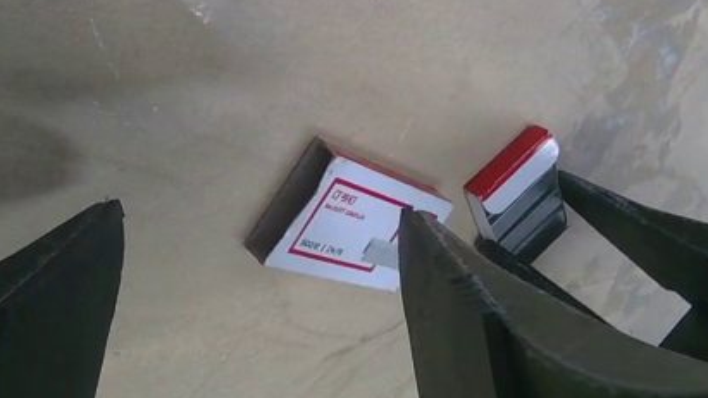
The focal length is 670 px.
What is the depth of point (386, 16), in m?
0.19
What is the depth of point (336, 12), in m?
0.18
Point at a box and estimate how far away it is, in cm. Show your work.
Position in the image: (329, 223)
Opposite edges: (315, 275), (387, 167)
Apparent size = sqrt((387 - 315)^2 + (275 - 167)^2) = 130 px
True size ≈ 4.0 cm
Distance = focal length * true size / apparent size = 670 * 4.0 / 130 = 20.6 cm
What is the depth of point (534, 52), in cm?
23.7
